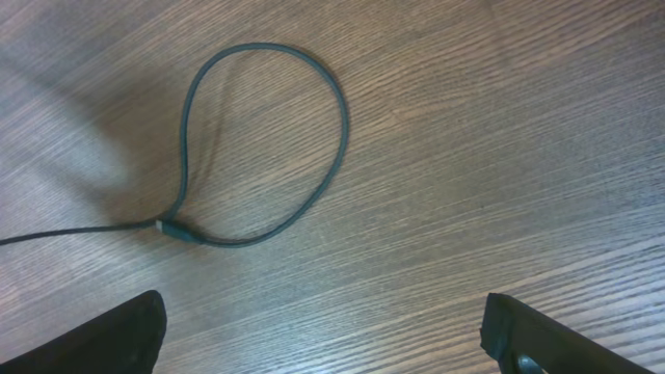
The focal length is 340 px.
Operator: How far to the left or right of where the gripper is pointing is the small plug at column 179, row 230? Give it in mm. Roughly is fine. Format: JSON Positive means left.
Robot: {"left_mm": 115}
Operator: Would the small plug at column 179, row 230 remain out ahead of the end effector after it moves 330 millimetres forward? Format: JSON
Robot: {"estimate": false}
